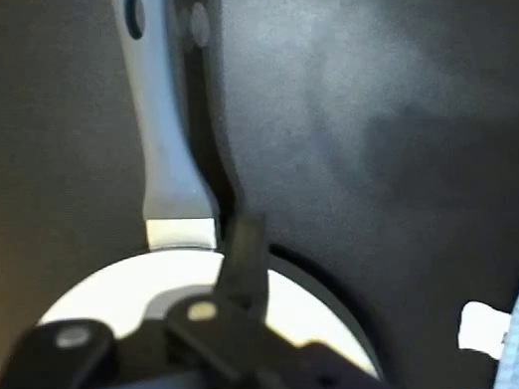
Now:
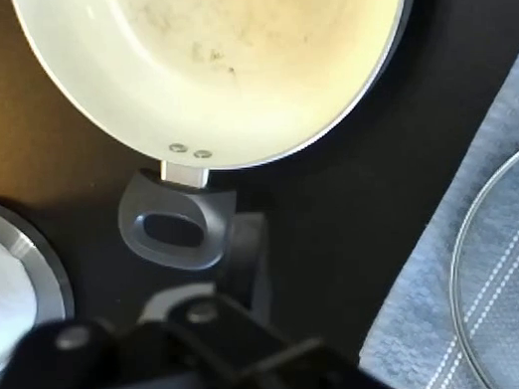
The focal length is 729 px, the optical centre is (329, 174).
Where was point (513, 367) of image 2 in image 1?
out of view
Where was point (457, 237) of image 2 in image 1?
out of view
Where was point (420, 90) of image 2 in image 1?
out of view
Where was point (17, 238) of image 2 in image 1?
out of view
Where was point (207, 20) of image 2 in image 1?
out of view
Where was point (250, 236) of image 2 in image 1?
on the gripper
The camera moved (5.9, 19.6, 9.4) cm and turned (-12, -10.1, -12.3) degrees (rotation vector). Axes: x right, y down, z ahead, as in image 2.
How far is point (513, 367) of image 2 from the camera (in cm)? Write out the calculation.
In image 1: out of view, so can't triangulate
Depth by eye ≈ 51.8 cm
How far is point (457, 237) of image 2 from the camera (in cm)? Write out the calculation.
In image 1: out of view, so can't triangulate
Depth by eye ≈ 49.6 cm
